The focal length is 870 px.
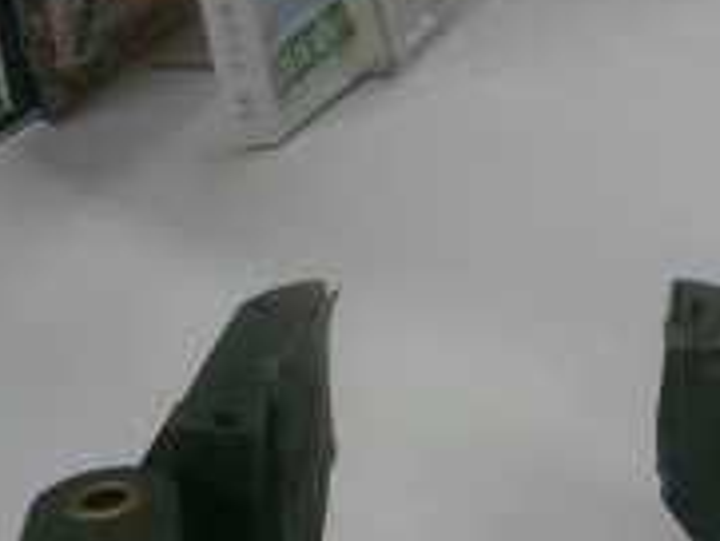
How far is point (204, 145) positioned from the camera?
1.044 feet

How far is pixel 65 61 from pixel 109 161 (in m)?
0.06

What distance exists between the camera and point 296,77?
297 mm

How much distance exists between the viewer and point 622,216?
22.3 cm

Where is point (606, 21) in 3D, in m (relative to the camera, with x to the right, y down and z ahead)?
(0.088, -0.089, 0.305)

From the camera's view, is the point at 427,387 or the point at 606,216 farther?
the point at 606,216

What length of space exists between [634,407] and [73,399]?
14.2 centimetres

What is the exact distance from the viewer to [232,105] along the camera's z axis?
29.2cm

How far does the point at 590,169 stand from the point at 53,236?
178 mm

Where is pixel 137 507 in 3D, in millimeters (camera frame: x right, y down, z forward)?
(-18, 19, 70)

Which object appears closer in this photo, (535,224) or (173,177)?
(535,224)

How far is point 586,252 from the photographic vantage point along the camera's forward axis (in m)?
0.22

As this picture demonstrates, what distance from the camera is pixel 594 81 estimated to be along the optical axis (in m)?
0.28

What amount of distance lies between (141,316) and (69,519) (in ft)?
0.61

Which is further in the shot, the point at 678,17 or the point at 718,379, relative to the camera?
the point at 678,17

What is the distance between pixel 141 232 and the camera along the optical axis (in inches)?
11.18

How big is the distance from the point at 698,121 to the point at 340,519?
15.5 cm

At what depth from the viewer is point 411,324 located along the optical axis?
0.21 meters

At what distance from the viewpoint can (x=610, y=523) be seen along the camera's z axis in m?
0.16

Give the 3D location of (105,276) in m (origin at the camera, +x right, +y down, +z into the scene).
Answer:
(-0.078, 0.002, 0.271)

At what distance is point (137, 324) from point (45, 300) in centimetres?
4.1

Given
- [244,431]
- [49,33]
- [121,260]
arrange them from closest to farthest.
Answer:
[244,431], [121,260], [49,33]

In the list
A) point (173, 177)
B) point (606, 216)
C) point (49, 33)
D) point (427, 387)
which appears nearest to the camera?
point (427, 387)
